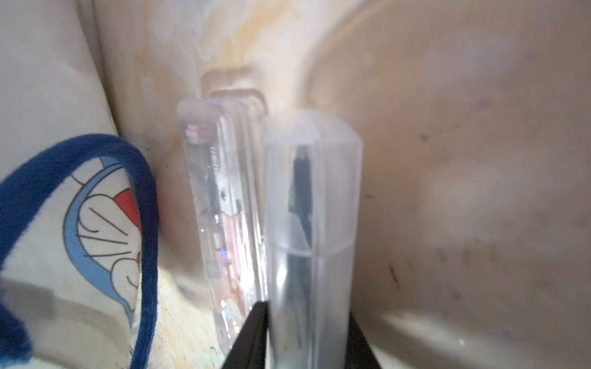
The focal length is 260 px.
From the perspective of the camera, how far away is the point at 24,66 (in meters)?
0.128

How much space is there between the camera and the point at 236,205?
0.378ft

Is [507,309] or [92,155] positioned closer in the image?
[507,309]

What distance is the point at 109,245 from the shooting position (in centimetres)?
15.9

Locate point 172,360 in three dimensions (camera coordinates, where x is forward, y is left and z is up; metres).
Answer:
(0.325, 0.154, -0.205)

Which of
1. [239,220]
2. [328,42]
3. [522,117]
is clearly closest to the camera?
[522,117]

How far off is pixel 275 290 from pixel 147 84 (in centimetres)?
14.3

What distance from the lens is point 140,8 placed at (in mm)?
136

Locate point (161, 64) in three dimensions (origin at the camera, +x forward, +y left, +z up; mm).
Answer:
(137, 73, 61)

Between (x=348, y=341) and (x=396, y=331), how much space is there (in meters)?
0.017

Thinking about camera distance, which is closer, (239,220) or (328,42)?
(328,42)

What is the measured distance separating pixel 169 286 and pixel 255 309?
0.195m

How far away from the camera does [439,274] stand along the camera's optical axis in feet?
0.233

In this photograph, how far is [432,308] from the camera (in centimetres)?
7.5

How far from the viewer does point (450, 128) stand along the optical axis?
59mm

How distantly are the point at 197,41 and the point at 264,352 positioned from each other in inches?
4.60

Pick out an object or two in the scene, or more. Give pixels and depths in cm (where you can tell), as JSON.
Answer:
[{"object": "clear compass set case", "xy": [311, 226]}, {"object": "pink-tinted case", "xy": [221, 207], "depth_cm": 12.1}]

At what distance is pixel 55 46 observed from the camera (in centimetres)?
14.2
